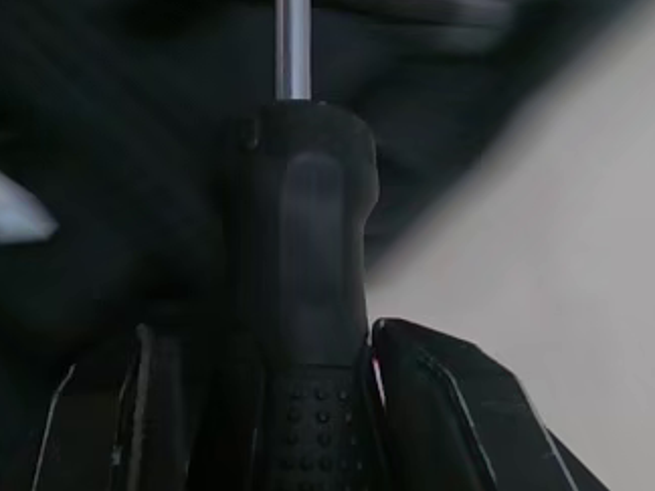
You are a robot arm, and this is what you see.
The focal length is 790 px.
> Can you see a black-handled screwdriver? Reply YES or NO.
YES.
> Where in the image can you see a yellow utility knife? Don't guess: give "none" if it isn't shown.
none
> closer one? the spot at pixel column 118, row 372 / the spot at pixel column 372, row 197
spot at pixel column 118, row 372
